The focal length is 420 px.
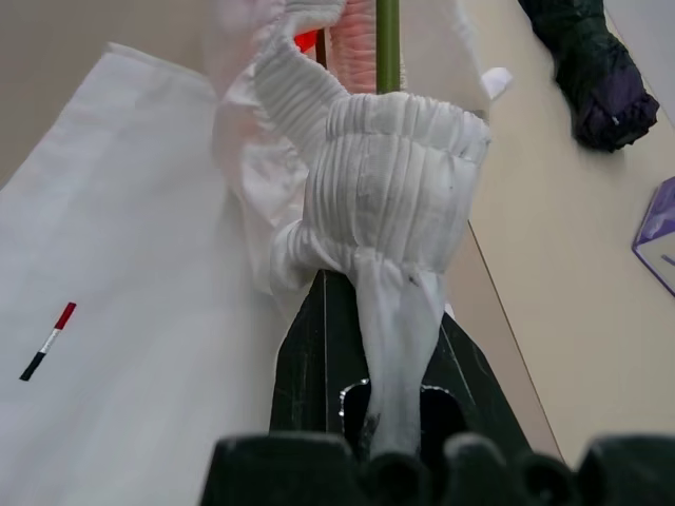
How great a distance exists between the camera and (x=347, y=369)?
58 mm

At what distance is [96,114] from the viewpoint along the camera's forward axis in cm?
22.5

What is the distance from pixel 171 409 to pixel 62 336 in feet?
0.187

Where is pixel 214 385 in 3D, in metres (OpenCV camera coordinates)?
(-0.057, 0.064, 0.200)

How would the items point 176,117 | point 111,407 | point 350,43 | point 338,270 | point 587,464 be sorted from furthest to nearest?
point 176,117
point 111,407
point 350,43
point 338,270
point 587,464

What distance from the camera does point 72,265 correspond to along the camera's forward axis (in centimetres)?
19.3

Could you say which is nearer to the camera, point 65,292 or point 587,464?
point 587,464

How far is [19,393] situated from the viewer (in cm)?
16.6

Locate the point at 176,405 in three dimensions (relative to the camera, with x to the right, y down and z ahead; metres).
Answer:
(-0.072, 0.070, 0.190)

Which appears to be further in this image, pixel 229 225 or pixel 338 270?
pixel 229 225

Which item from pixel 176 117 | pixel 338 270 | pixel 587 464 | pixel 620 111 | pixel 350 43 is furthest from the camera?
pixel 620 111

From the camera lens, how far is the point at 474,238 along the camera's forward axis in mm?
317

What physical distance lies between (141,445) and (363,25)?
0.185 m

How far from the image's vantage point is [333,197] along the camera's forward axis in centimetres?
7.1

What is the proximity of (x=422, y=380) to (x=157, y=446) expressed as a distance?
0.165 meters

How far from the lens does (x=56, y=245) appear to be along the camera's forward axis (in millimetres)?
194

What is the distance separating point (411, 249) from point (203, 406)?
0.167 meters

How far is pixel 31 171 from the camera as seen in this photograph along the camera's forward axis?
0.201 m

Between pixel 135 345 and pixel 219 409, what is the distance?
49 millimetres

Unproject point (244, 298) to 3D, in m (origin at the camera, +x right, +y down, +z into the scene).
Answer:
(-0.047, 0.025, 0.221)

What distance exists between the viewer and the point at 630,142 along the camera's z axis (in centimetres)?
42.9

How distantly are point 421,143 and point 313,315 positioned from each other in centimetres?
3.1

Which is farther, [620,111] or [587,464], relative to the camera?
[620,111]
